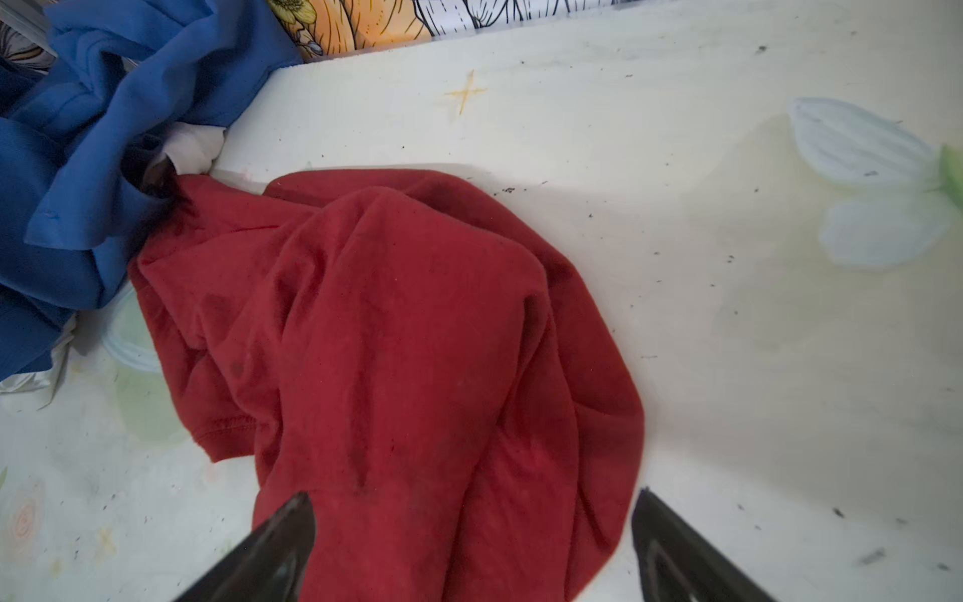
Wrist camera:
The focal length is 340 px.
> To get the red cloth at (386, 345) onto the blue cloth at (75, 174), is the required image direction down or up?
up
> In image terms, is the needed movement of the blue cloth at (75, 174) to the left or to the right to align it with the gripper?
right
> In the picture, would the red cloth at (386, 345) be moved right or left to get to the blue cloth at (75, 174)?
left
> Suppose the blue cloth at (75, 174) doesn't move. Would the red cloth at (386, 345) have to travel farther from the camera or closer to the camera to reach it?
farther
